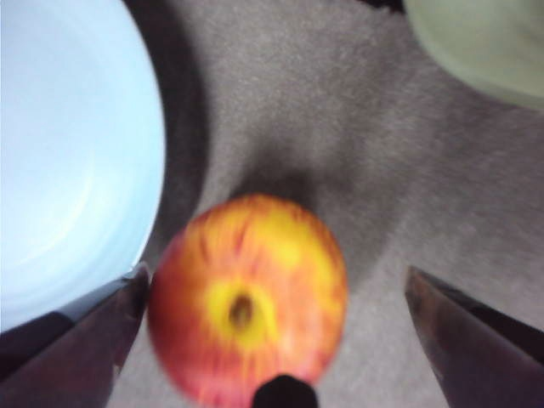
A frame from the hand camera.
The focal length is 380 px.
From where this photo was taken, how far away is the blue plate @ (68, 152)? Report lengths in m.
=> 0.174 meters
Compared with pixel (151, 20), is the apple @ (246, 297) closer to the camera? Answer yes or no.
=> yes
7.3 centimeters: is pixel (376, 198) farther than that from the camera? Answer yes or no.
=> yes
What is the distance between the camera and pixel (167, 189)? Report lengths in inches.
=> 7.1 inches
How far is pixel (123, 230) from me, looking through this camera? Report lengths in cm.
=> 16.7 centimeters
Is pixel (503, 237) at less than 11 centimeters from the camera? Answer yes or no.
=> no
